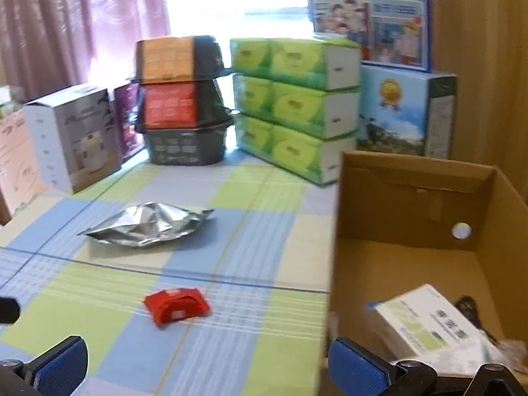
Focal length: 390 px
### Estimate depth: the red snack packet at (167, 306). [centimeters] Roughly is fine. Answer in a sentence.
From where the picture was taken, the red snack packet at (167, 306) is about 41 centimeters away.

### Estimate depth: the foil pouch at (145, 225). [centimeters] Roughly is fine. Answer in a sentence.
From where the picture was taken, the foil pouch at (145, 225) is about 53 centimeters away.

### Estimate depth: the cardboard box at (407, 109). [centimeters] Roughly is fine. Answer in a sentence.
From where the picture was taken, the cardboard box at (407, 109) is about 54 centimeters away.

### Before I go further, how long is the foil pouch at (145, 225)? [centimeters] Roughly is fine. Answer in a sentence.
Taking its longest dimension, the foil pouch at (145, 225) measures about 17 centimeters.

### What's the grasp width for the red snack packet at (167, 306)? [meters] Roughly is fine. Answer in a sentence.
A grasp on the red snack packet at (167, 306) requires a jaw opening of about 0.03 meters.

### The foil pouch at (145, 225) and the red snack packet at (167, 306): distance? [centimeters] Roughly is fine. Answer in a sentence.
The 3D distance between the foil pouch at (145, 225) and the red snack packet at (167, 306) comes to 16 centimeters.

